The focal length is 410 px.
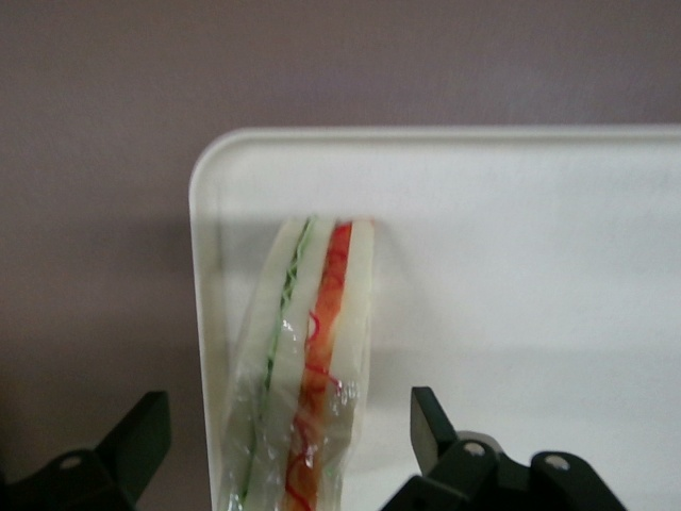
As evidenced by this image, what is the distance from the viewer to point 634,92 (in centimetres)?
19.7

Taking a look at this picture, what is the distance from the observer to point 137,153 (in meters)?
0.228

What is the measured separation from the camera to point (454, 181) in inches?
8.34

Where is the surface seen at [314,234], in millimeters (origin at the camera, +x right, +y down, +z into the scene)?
(-15, -14, 213)

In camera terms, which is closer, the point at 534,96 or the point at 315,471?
the point at 315,471

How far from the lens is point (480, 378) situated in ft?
0.751

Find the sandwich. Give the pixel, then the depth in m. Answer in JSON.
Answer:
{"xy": [310, 361], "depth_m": 0.157}

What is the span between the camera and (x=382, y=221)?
0.219 meters

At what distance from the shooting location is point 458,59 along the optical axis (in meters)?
0.203

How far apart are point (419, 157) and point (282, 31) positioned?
3.73 inches

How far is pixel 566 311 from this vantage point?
21.7 centimetres

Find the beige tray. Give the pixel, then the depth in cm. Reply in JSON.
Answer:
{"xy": [510, 265], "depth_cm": 21.6}

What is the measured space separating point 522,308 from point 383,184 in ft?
0.325

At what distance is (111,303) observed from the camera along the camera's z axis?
0.247 meters

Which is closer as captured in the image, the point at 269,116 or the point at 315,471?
the point at 315,471

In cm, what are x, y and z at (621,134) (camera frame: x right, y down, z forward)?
(13.5, -6.2, 20.0)

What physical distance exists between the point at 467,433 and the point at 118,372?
0.686 feet

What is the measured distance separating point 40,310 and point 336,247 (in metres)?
0.192

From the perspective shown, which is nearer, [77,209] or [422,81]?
[422,81]
